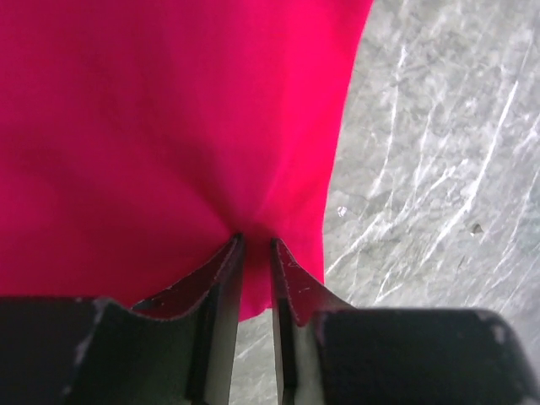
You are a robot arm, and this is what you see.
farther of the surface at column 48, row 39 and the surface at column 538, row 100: The surface at column 538, row 100.
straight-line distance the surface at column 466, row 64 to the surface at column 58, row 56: 21.5 cm.
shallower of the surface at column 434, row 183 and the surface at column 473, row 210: The surface at column 434, row 183.
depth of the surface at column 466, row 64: 20.0 cm.
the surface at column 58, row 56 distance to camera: 9.2 cm.
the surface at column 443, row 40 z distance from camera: 18.2 cm.
